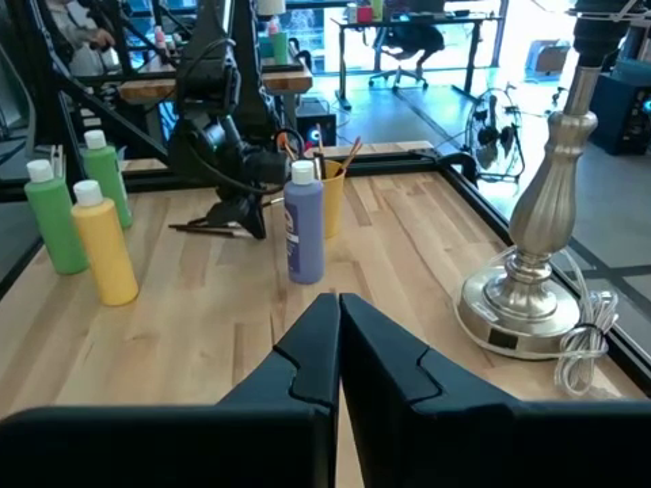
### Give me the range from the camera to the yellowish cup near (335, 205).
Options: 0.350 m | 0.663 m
0.663 m

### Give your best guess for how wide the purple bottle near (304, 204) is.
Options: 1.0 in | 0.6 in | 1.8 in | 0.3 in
1.8 in

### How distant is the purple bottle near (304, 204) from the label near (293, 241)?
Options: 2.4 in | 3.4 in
2.4 in

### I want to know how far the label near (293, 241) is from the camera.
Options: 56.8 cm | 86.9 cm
56.8 cm

